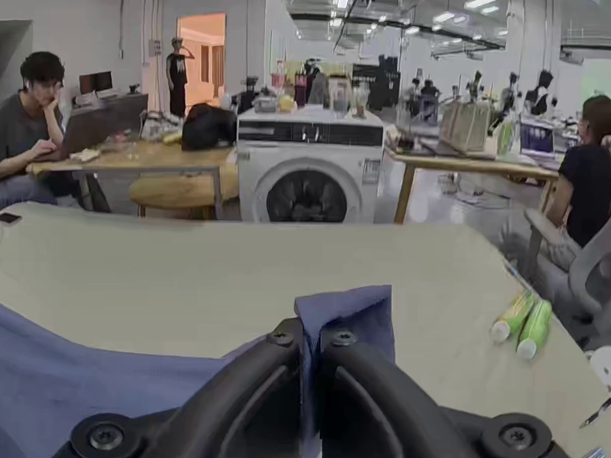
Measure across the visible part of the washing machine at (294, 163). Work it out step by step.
Real size: about 57.6 cm
Endpoints: (237, 163), (380, 164)
Size in the image = sqrt((380 - 237)^2 + (164 - 163)^2) = 143 px
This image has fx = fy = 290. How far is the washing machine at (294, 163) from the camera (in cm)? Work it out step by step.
Distance from the camera = focal length * real size / size in the image = 290 * 57.6 / 143 = 116.8 cm
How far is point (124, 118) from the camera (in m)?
1.209
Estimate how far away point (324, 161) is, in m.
1.125
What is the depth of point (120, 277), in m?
0.588
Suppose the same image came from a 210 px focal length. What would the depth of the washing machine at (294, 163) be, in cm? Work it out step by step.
Distance from the camera = focal length * real size / size in the image = 210 * 57.6 / 143 = 84.6 cm
